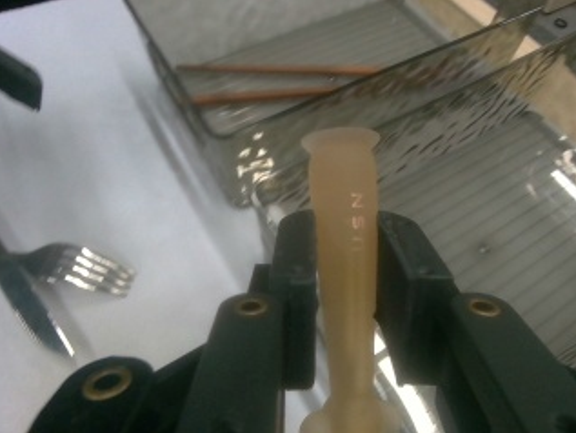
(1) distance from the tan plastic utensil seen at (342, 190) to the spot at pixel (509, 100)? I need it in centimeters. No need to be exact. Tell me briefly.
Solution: 26 centimetres
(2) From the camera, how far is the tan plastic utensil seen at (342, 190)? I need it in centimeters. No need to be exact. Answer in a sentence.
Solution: It's 9 centimetres away.
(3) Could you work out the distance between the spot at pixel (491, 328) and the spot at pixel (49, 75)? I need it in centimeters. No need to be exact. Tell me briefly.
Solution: roughly 39 centimetres
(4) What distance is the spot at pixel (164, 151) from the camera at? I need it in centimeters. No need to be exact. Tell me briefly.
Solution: 30 centimetres from the camera.
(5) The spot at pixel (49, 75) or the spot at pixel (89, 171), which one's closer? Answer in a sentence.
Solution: The spot at pixel (89, 171) is closer.
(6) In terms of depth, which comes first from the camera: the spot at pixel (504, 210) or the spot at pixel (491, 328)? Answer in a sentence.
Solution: That would be the spot at pixel (491, 328).
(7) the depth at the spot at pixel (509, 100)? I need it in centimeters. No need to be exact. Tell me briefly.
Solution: 28 centimetres or so.
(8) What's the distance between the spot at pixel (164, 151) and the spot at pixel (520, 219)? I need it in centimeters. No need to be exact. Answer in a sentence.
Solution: My estimate is 26 centimetres.
